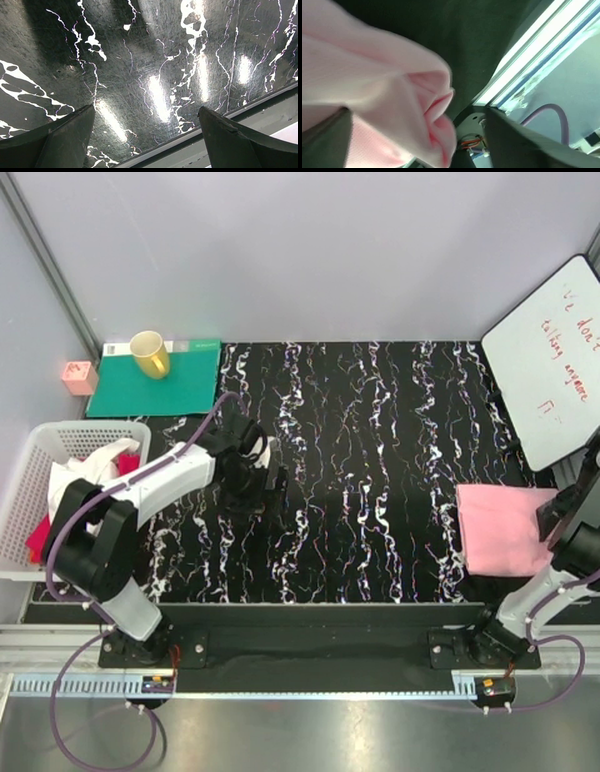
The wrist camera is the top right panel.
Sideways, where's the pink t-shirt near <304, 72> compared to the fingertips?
Probably 4.8 cm left.
